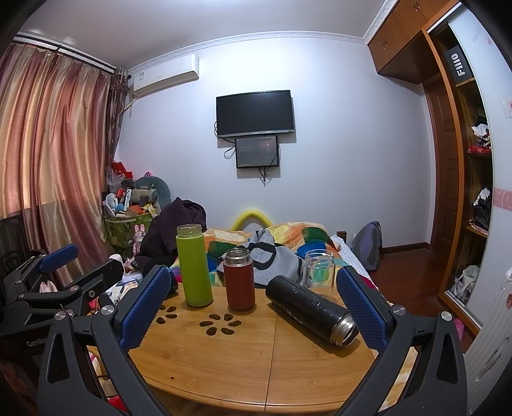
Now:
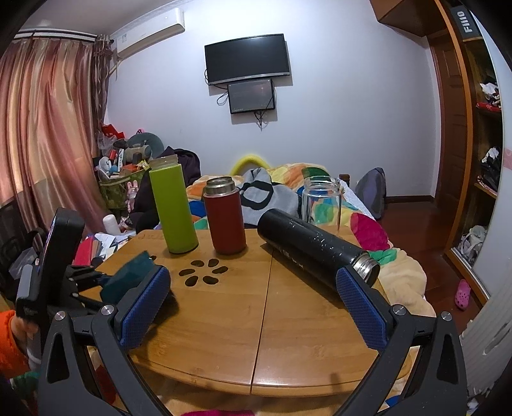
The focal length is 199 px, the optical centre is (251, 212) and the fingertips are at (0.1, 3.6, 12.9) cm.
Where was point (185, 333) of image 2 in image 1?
[211, 370]
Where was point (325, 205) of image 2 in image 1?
[322, 267]
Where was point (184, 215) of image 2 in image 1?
[204, 277]
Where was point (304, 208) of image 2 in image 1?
[303, 269]
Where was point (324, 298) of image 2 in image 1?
[318, 346]
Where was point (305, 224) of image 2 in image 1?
[304, 289]
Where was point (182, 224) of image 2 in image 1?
[201, 283]
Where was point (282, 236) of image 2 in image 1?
[286, 298]
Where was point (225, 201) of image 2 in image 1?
[241, 270]
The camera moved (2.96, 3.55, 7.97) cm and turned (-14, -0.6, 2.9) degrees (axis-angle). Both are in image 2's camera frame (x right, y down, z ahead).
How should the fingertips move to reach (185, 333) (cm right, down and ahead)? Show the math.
Match in image 1: (211, 370)
Lens distortion: too large to triangulate
Depth ≈ 18.9 cm
Right of the camera ≈ -7.6 cm
Down from the camera ≈ 13.9 cm
Offset = (right, down, depth) − fingertips = (-7.6, 13.9, 18.9) − (0.1, 3.6, 12.9) = (-7.7, 10.3, 6.0) cm
Between the fingers? no
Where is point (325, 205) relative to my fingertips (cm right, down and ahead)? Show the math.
Match in image 1: (322, 267)
Lens distortion: too large to triangulate
Depth ≈ 30.1 cm
Right of the camera ≈ 11.8 cm
Down from the camera ≈ -1.2 cm
Offset = (right, down, depth) − fingertips = (11.8, -1.2, 30.1) − (0.1, 3.6, 12.9) = (11.7, -4.8, 17.2) cm
Between the fingers? no
